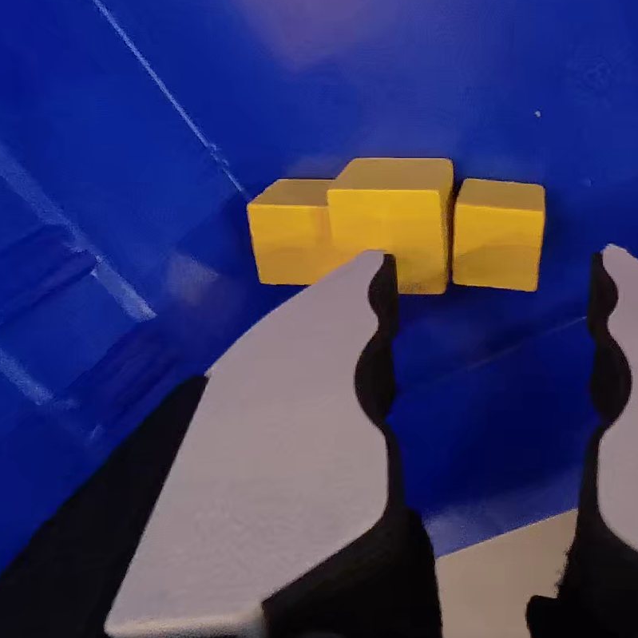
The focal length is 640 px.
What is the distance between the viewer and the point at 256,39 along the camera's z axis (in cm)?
15.5

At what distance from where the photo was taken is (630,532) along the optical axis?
0.063 meters

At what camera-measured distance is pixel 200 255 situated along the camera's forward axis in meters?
0.165

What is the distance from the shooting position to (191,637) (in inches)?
2.62

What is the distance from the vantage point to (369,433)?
83 mm
